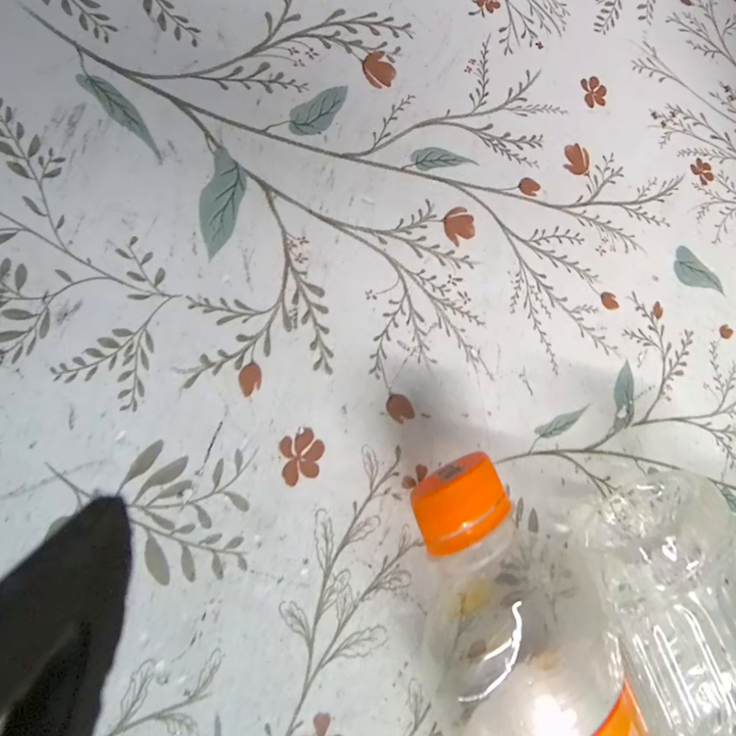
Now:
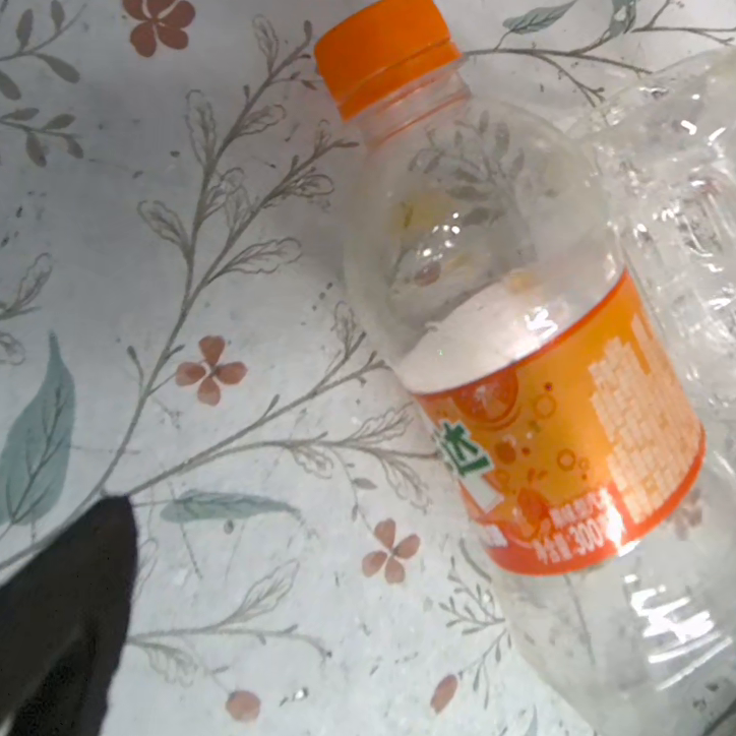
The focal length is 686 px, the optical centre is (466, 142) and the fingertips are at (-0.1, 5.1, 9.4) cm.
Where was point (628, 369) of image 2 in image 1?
out of view
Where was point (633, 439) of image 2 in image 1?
out of view
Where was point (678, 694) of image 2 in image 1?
out of view
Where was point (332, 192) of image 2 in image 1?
[410, 585]
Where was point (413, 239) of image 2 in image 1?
[466, 621]
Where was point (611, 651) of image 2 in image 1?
out of view
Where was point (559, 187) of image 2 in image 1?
[575, 590]
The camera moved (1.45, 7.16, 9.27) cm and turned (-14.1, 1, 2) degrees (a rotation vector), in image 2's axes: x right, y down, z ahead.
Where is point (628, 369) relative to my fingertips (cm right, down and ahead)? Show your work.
Same point in image 1: out of view, so can't triangulate
Estimated depth ≈ 13.9 cm
Right of the camera ≈ 3.3 cm
Down from the camera ≈ 4.3 cm
Offset = (right, down, depth) - fingertips = (3.3, 4.3, 13.9) - (-0.1, 5.1, 9.4) = (3.4, -0.8, 4.5) cm
Would the fingertips close on that exact spot? no
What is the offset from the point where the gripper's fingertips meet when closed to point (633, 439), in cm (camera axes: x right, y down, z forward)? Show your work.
Same point in image 1: out of view, so can't triangulate
Estimated depth ≈ 13.6 cm
Right of the camera ≈ 3.3 cm
Down from the camera ≈ 5.5 cm
Offset = (right, down, depth) - fingertips = (3.3, 5.5, 13.6) - (-0.1, 5.1, 9.4) = (3.4, 0.4, 4.2) cm
Would the fingertips close on that exact spot? no
